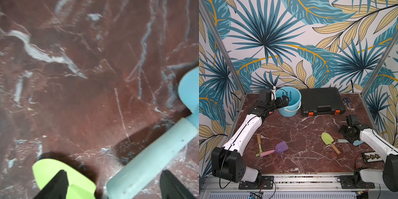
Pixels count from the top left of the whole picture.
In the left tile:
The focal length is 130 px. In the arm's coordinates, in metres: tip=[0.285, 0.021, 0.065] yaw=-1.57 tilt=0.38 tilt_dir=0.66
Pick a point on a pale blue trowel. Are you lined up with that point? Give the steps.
Pale blue trowel: at (180, 137)
Spot straight below the gripper: (125, 141)
Gap right in the picture ≈ 0.054 m
Gap up in the picture ≈ 0.017 m
Picture right, in the arm's axes = (cos(yaw), sin(yaw)) = (cos(-1.57), sin(-1.57)) = (0.001, -1.000)
Picture up, in the arm's axes = (-sin(yaw), cos(yaw)) = (1.000, 0.001)
Move = gap right × picture right + gap up × picture up = 0.054 × (0.001, -1.000) + 0.017 × (1.000, 0.001) = (0.017, -0.054) m
Target = tip + move = (0.285, 0.021) + (0.017, -0.054) = (0.302, -0.033) m
Distance to move = √(0.017² + (-0.054)²) = 0.057 m
Lined up (within 0.02 m)? 0.057 ≥ 0.02, so no
